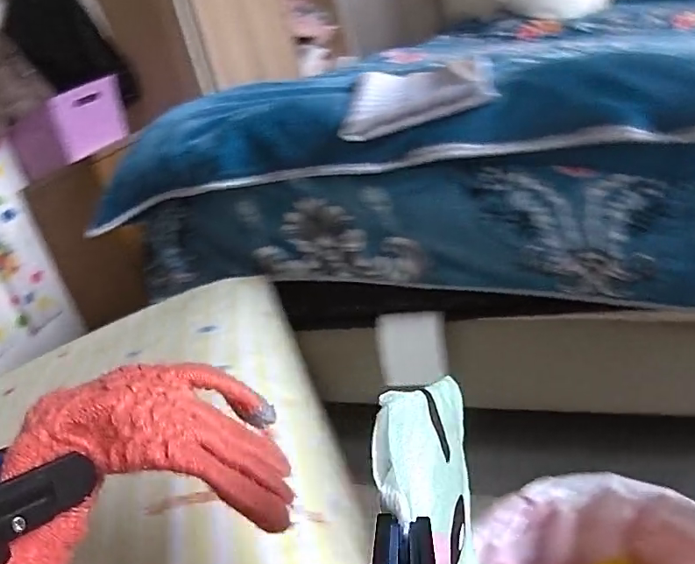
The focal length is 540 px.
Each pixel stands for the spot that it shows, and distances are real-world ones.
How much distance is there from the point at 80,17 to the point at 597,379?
181.5 centimetres

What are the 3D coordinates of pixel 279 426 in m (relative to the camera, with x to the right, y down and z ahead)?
(-0.052, 0.105, 0.389)

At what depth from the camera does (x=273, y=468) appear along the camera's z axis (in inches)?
7.28

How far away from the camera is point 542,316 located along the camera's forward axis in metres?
0.60

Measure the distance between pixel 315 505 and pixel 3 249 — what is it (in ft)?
5.44

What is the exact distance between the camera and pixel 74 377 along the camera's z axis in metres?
0.50

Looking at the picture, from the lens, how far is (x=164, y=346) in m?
0.49

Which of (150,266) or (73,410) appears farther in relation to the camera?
(150,266)

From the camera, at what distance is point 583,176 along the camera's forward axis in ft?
1.58

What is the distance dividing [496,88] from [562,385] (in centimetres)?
37.6

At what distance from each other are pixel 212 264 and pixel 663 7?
6.173 feet

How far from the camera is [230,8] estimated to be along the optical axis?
1.70 metres

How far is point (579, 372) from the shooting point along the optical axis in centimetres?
62.1

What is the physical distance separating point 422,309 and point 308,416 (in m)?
0.24

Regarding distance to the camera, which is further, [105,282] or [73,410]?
[105,282]

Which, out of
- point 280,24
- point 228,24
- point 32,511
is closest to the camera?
point 32,511

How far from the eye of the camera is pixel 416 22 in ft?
7.77

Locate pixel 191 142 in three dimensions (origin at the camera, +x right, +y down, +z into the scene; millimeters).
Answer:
(-190, -177, 633)

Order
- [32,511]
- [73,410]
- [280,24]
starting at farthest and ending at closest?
[280,24] → [73,410] → [32,511]

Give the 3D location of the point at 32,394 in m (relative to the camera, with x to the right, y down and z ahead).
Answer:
(-0.338, 0.100, 0.499)

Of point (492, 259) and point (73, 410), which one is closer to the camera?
point (73, 410)

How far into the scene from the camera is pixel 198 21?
1.56m
